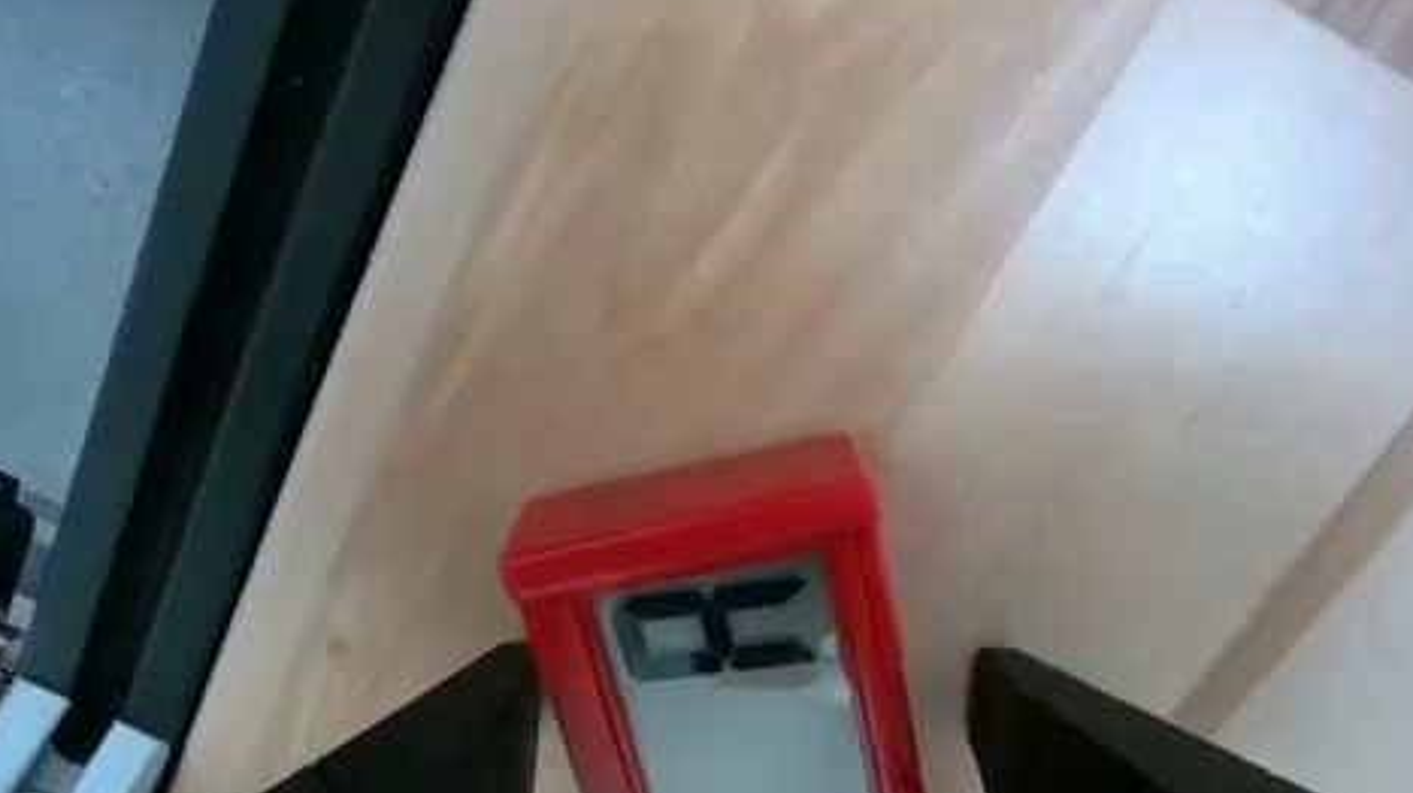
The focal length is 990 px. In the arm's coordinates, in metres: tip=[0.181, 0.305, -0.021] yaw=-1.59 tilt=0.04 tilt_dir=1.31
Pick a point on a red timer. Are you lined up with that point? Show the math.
Red timer: at (739, 740)
Where the gripper would land: (761, 687)
Error right in the picture ~ -0.003 m
Error up in the picture ~ 0.005 m (as if seen from straight overhead; perspective puts the point's pixel below the landing spot)
Picture right, in the arm's axes = (cos(yaw), sin(yaw)) = (cos(-1.59), sin(-1.59)) = (-0.019, -1.000)
Picture up, in the arm's axes = (-sin(yaw), cos(yaw)) = (1.000, -0.019)
Move = error right * picture right + error up * picture up = -0.003 * (-0.019, -1.000) + 0.005 * (1.000, -0.019) = (0.005, 0.003) m
Goal = tip + move = (0.181, 0.305) + (0.005, 0.003) = (0.186, 0.308) m
Length of the move = sqrt(0.005**2 + 0.003**2) = 0.006 m
Lined up (within 0.02 m)? 0.006 < 0.02, so yes
